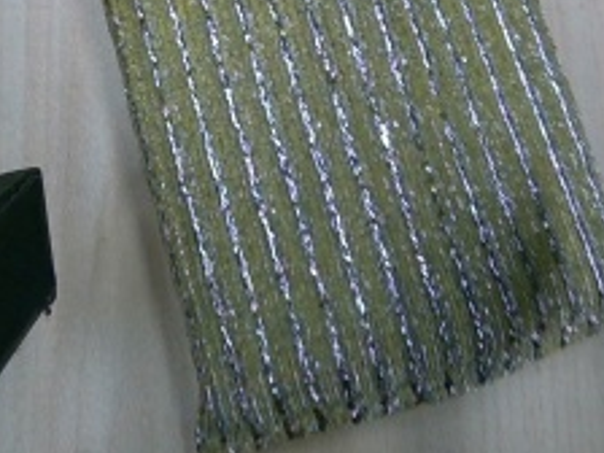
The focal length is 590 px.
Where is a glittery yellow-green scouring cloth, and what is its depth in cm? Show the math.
Location: (392, 238)
Edge pixels: (143, 149), (549, 38)
Apparent span = √((549 − 143)² + (149 − 38)²) = 421 px
Real span ≈ 9.4 cm
Distance = focal length × real span ÷ apparent span = 590 × 9.4 ÷ 421 = 13.2 cm
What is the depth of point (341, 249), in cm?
12.4
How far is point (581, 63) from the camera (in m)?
0.13
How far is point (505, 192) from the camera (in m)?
0.13
